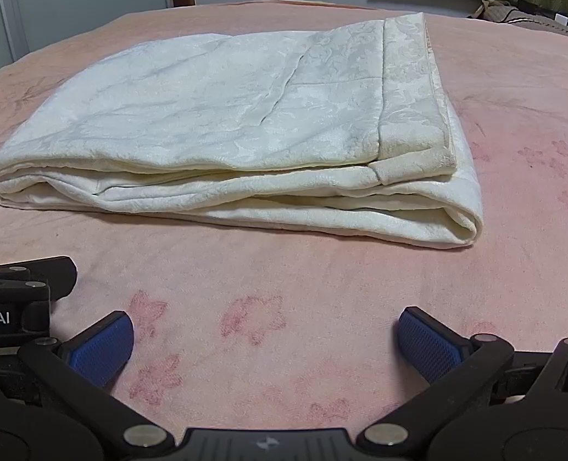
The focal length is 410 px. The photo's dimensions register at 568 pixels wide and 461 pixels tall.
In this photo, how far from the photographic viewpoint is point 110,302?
15.9cm

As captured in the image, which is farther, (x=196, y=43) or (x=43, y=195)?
(x=196, y=43)

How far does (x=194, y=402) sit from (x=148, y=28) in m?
0.622

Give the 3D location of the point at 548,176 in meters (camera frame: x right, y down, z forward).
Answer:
(0.168, -0.033, 0.220)

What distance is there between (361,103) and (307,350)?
0.158 meters

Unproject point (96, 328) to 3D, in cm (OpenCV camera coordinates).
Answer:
(-5.3, 2.8, 10.5)

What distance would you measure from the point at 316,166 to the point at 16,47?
1.050 metres

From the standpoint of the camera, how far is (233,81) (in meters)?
0.276

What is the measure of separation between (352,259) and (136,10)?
1.511 metres

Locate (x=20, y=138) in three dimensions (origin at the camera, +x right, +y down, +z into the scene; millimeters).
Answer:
(-171, -59, 221)

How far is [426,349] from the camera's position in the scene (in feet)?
0.371

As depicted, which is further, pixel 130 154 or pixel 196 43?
pixel 196 43

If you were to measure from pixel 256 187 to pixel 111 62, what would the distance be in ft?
0.682

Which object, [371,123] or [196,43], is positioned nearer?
[371,123]

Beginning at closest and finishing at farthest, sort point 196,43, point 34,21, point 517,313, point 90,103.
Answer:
point 517,313 < point 90,103 < point 196,43 < point 34,21

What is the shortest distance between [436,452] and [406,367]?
0.083m

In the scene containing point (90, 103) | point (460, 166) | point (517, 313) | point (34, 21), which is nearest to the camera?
point (517, 313)

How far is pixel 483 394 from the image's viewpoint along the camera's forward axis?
0.072 m

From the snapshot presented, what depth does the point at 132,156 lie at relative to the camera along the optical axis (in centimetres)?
18.4

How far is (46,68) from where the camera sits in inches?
17.46

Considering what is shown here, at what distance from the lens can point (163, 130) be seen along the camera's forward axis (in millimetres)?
216

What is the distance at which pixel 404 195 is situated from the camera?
0.579 feet

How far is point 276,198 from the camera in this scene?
0.619 feet
